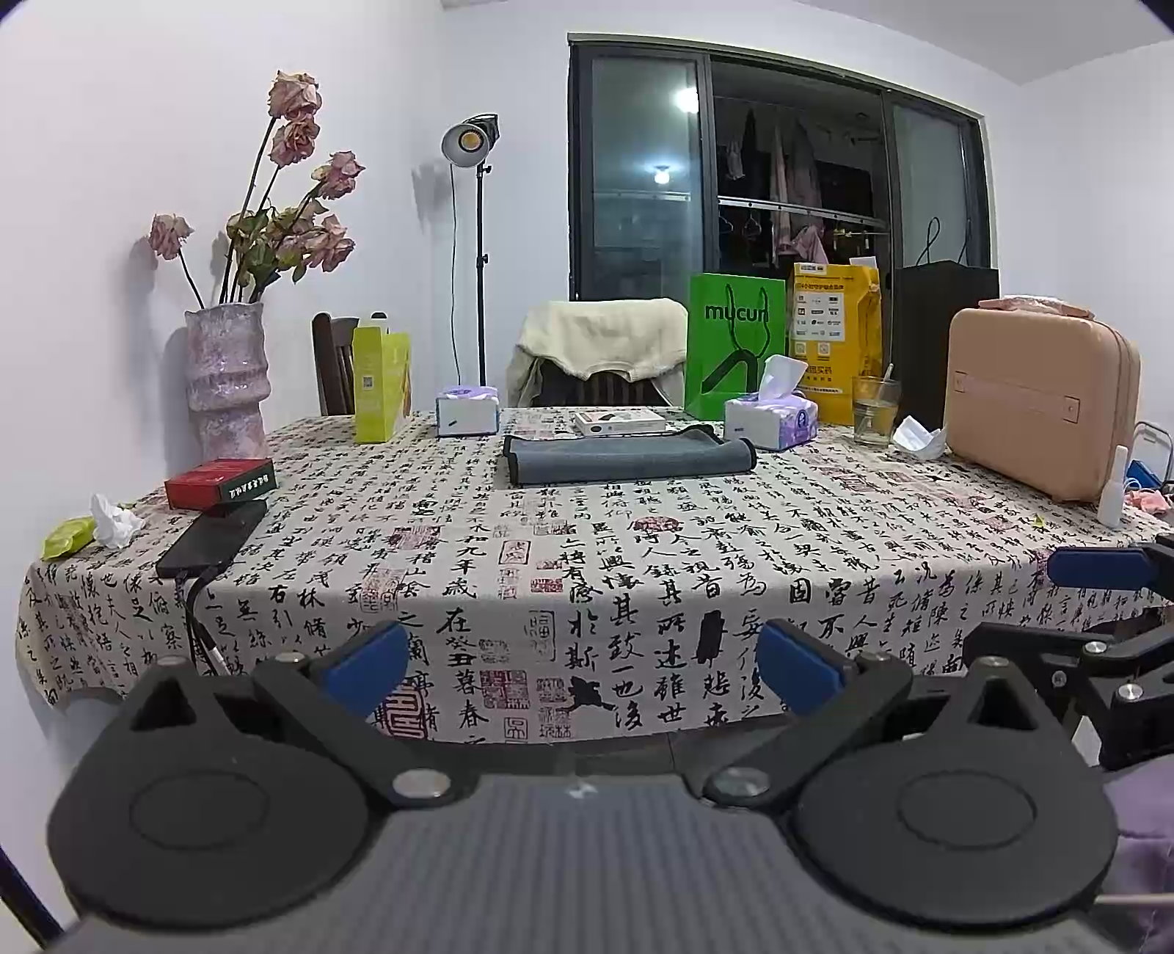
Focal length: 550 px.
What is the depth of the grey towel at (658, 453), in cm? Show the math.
Physical span ≈ 28.9 cm
Opposite edges: (508, 461), (753, 448)
Span in the image = √((753 − 508)² + (461 − 448)²) = 245 px
Depth = focal length × physical span / span in the image = 550 × 28.9 / 245 = 64.9 cm
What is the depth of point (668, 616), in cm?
36.8
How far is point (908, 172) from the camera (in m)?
2.170
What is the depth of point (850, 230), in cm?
297.1
